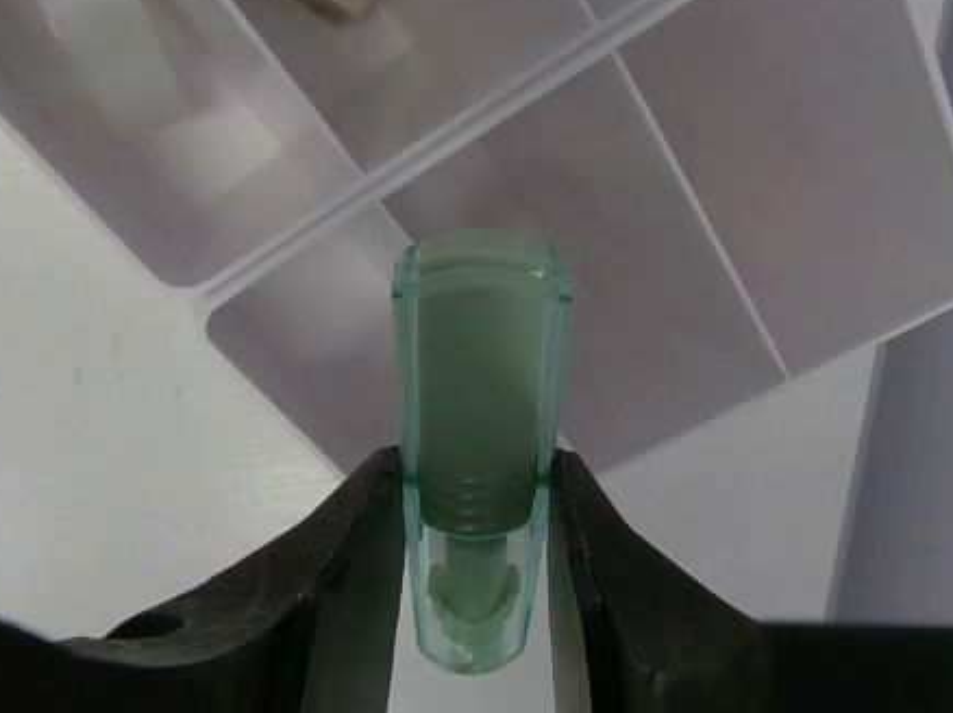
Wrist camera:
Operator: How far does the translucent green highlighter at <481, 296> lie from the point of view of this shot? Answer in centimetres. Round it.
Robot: 13 centimetres
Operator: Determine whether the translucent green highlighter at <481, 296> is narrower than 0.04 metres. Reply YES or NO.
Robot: YES
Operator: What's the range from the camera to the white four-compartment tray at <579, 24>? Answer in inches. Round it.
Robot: 6 inches
